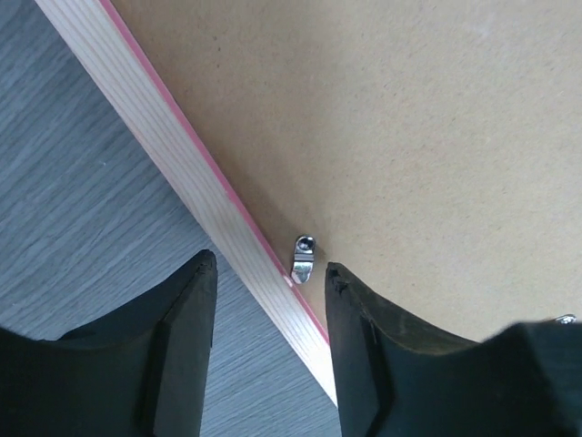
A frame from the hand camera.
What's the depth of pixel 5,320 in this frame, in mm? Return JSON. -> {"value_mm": 172}
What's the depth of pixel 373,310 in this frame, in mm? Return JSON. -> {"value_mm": 92}
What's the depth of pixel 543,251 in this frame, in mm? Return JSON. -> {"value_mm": 165}
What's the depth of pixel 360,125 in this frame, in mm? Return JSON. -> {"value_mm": 131}
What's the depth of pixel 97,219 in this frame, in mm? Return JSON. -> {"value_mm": 151}
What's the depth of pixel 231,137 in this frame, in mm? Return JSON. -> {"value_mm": 129}
